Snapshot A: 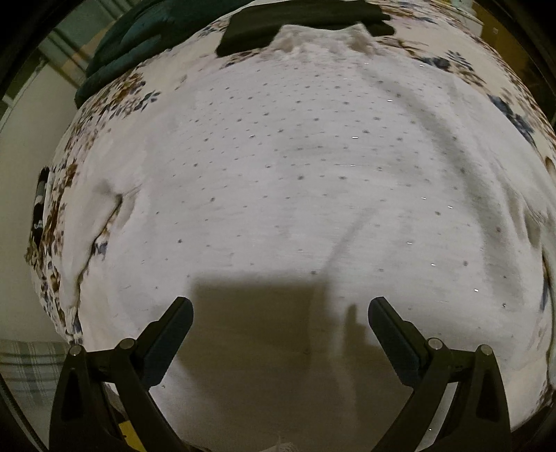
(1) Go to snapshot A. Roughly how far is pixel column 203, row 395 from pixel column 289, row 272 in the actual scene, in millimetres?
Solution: about 136 mm
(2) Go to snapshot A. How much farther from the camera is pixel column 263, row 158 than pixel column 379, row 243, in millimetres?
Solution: about 41 mm
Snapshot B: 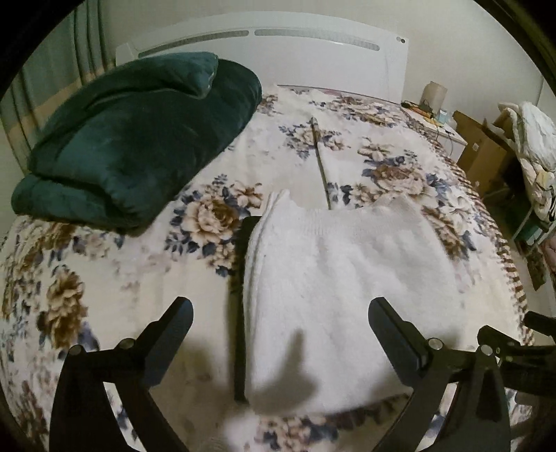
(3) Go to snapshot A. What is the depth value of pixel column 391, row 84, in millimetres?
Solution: about 155 mm
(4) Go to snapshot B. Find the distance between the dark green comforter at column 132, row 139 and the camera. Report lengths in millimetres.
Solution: about 277 mm
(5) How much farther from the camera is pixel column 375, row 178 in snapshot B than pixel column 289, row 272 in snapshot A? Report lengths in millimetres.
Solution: 277 mm
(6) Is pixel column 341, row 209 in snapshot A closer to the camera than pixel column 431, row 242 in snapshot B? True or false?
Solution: true
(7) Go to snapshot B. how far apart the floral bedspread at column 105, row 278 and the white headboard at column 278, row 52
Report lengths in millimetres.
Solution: about 1140 mm
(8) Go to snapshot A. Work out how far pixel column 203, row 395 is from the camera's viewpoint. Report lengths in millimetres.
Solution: about 137 mm
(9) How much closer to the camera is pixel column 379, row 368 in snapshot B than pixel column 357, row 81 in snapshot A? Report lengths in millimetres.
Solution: 24 mm
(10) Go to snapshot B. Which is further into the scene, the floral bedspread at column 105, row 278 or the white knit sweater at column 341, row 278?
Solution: the floral bedspread
